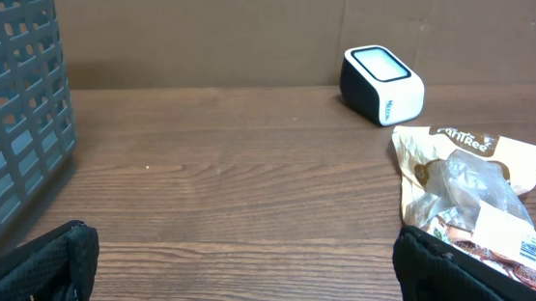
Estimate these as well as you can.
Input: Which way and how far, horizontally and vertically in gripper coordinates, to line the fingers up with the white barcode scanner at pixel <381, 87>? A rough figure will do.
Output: 0.20 m right; 0.08 m down
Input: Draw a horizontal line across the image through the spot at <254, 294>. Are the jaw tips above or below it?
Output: above
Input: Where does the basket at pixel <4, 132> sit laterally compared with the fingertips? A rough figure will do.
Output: 0.20 m left
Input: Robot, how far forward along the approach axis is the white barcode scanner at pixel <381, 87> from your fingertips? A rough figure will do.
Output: about 0.37 m
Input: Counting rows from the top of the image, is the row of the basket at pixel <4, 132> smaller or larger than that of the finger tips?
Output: smaller
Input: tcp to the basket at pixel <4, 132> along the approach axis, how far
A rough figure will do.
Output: about 0.16 m
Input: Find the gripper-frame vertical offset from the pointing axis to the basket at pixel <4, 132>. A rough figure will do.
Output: 0.04 m down
